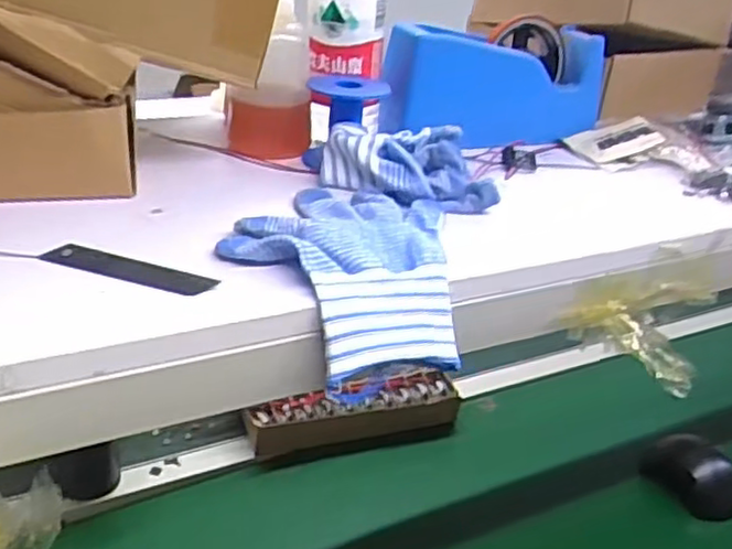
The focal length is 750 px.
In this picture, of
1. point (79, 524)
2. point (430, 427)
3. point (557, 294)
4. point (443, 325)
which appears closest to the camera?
point (443, 325)

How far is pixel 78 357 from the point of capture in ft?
1.115

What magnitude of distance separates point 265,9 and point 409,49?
173mm

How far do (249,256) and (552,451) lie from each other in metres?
0.757

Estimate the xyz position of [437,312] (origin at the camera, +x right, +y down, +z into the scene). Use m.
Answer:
(0.040, 0.021, 0.419)

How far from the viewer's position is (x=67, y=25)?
1.384 feet

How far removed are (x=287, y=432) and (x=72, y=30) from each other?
681mm

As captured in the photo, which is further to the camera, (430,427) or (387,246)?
(430,427)

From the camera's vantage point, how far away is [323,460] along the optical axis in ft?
3.374

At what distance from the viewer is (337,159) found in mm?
540

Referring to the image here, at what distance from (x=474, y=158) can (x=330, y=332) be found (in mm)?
286

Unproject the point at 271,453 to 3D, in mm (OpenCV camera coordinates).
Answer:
(-126, 239, 992)

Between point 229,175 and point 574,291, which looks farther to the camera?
point 229,175

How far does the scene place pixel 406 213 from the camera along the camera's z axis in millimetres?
485

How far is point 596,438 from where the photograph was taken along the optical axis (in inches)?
41.16

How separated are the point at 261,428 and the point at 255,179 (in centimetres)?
52.5

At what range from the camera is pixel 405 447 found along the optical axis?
1.070 m

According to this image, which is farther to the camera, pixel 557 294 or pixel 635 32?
pixel 635 32

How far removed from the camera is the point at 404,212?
486 mm

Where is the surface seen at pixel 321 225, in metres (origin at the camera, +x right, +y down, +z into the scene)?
(-0.027, -0.029, 0.444)

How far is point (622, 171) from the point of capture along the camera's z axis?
2.077ft

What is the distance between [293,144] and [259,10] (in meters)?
0.139

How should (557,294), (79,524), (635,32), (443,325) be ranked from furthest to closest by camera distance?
(79,524) → (635,32) → (557,294) → (443,325)
